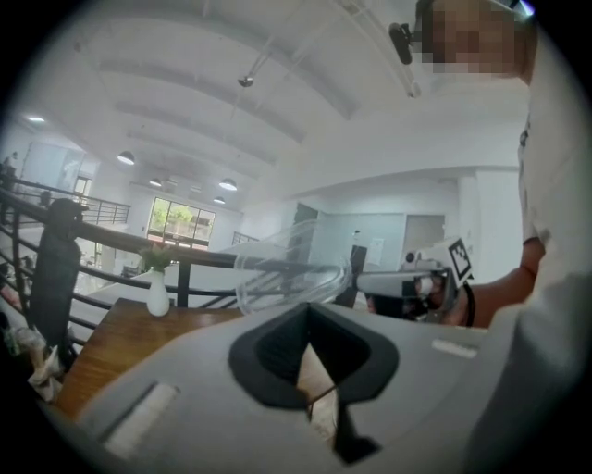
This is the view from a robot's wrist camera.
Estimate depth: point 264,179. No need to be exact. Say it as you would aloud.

five hundred seven centimetres

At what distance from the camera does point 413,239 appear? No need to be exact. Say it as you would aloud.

two hundred eighty-four centimetres

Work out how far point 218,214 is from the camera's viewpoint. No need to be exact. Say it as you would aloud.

six hundred twenty-nine centimetres

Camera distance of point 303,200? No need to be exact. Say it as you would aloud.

four hundred forty centimetres

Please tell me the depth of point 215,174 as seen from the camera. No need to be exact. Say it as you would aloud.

five hundred thirty centimetres

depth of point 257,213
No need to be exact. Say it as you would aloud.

five hundred thirty-eight centimetres

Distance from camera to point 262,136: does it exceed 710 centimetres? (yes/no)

no

